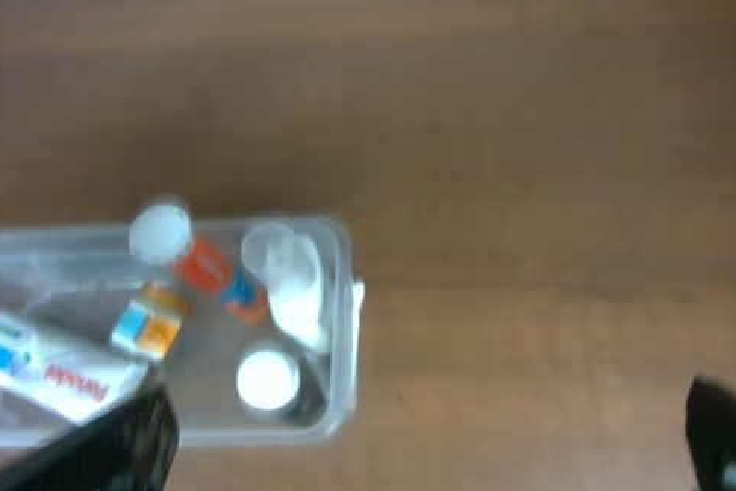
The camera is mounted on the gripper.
the container located at (x=59, y=275) L/R of the gripper: left
the container located at (x=59, y=275) ahead of fingertips along the gripper's pointing direction: 26.9 centimeters
